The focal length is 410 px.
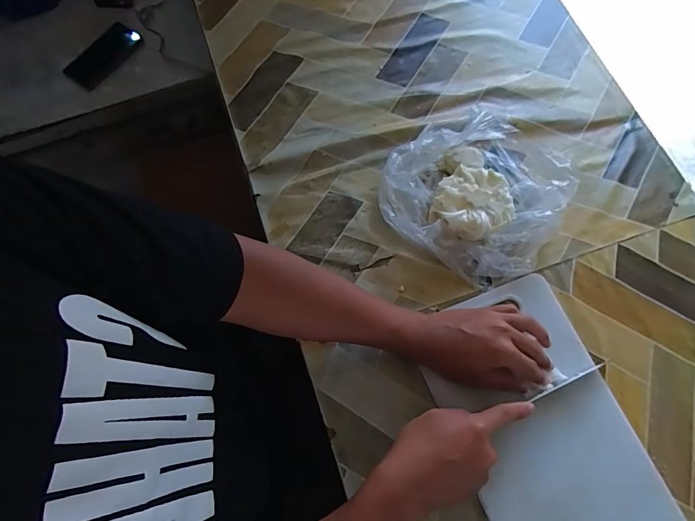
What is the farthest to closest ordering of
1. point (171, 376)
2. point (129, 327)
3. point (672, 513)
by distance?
point (672, 513), point (171, 376), point (129, 327)

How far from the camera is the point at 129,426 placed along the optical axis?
0.897ft

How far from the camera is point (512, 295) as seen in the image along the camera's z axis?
52.3 centimetres

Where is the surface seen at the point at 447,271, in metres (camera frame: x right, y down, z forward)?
(0.133, 0.015, 0.541)

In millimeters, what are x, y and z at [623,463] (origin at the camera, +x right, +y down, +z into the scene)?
(300, 221, 442)

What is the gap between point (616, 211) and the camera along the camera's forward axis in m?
0.570

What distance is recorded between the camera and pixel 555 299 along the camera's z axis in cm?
51.6

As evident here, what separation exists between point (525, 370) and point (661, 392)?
7.36 inches

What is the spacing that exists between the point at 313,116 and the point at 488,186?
27.6 centimetres

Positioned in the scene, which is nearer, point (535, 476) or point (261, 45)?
point (535, 476)

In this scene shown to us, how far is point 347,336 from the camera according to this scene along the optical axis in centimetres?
43.7

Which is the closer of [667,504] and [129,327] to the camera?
[129,327]

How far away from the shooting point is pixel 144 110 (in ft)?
2.808

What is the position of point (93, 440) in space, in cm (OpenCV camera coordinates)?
(-15.3, 10.9, 24.6)

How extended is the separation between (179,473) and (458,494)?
24.8cm

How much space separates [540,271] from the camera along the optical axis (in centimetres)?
54.1

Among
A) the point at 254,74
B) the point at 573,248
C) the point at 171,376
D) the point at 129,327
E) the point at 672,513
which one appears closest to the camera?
the point at 129,327

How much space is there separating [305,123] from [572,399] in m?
0.506

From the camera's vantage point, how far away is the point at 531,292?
1.716 ft

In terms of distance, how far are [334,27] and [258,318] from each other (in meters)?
0.517

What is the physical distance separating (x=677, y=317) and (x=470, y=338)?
0.307m

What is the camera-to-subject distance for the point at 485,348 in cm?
43.6

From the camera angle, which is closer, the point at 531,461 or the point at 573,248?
the point at 531,461
